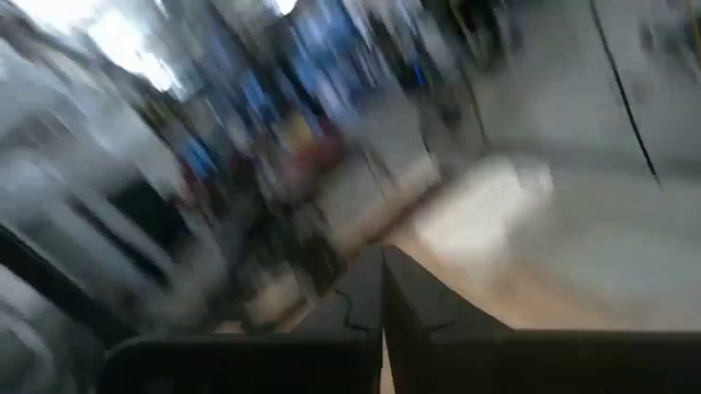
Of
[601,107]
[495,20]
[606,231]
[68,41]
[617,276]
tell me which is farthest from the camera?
[495,20]

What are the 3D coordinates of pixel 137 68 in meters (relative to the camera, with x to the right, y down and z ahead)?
(-2.012, -1.257, 3.373)

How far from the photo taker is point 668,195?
0.378 metres

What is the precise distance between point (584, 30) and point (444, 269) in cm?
364.8

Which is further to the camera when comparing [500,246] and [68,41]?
[68,41]

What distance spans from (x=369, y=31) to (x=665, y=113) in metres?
2.732

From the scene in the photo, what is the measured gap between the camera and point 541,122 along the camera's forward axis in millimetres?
2439

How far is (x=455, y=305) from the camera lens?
67mm

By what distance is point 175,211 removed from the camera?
3.667 m

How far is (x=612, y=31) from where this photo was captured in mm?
2822

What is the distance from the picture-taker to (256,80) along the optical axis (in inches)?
139.13

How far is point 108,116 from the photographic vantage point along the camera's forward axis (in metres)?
3.578

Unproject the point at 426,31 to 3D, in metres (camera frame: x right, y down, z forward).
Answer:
(0.875, -1.862, 3.908)

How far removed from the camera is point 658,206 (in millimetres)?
396

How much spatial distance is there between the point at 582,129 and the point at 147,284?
4326 mm

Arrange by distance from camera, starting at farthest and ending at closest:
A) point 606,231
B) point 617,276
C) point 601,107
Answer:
point 601,107
point 606,231
point 617,276

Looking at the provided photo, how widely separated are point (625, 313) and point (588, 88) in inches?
103.63

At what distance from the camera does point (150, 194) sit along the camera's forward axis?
11.828ft

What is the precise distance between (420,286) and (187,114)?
387.4cm

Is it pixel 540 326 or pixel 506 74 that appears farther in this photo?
pixel 506 74

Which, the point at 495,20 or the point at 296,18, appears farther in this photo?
the point at 495,20

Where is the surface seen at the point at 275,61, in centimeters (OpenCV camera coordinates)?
(-72.2, -138.0, 355.0)

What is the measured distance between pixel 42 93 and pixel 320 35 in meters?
2.773
